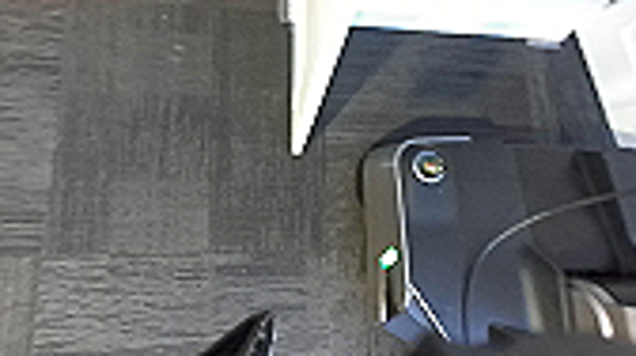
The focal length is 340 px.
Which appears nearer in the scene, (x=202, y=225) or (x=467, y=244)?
(x=467, y=244)

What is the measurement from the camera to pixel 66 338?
68.4cm

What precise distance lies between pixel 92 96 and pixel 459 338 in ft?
2.911

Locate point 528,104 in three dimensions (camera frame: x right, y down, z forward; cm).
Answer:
(61.0, -23.7, 96.1)

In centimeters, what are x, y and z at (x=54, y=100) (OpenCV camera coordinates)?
(-58.4, -19.6, 76.0)

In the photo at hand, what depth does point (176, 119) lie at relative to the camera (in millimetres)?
796

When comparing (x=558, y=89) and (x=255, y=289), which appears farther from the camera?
(x=558, y=89)

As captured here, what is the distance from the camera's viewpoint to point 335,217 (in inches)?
32.18

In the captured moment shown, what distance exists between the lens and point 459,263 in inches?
21.08

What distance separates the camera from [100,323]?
2.291ft

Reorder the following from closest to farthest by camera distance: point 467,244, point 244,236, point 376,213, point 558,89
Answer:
point 467,244, point 376,213, point 244,236, point 558,89

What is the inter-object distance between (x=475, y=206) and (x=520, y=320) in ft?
0.604

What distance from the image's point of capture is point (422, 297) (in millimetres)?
512

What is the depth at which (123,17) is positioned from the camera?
2.689ft

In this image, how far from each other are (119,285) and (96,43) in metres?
0.565

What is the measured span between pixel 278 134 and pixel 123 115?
1.174 ft

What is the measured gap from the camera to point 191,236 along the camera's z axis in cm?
75.7
